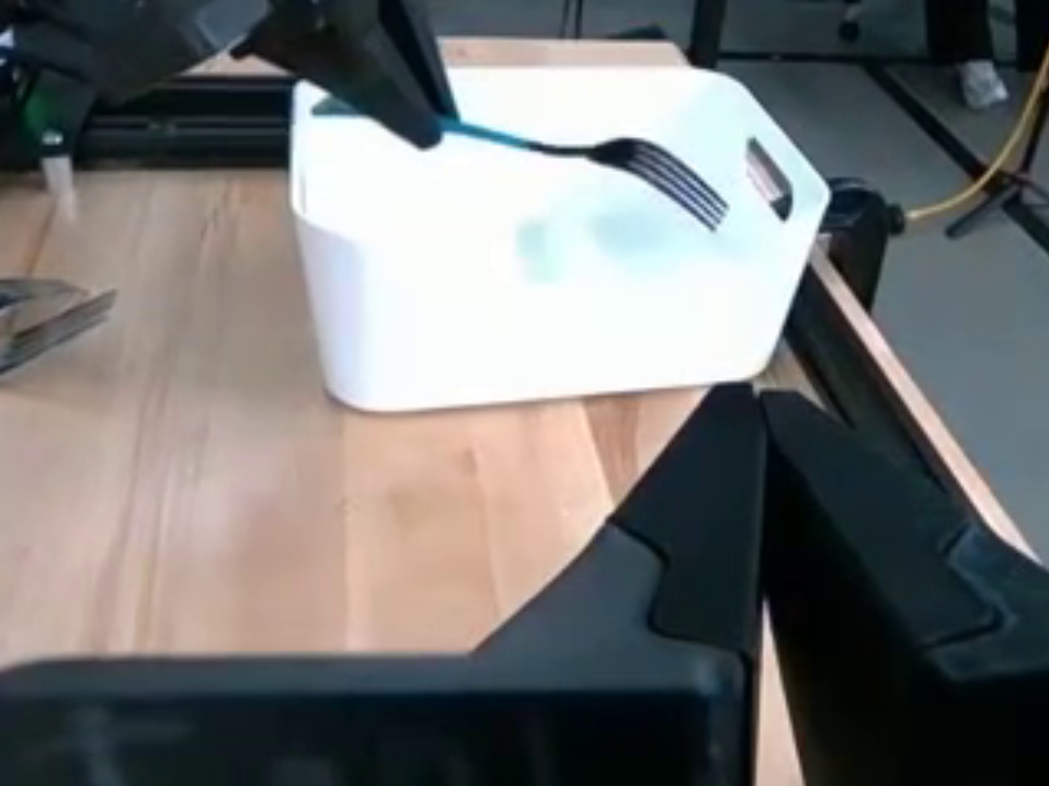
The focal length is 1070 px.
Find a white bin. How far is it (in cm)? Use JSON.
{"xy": [511, 277], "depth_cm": 36.3}
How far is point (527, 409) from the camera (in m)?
0.40
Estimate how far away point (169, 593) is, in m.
0.31
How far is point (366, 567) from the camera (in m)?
0.33
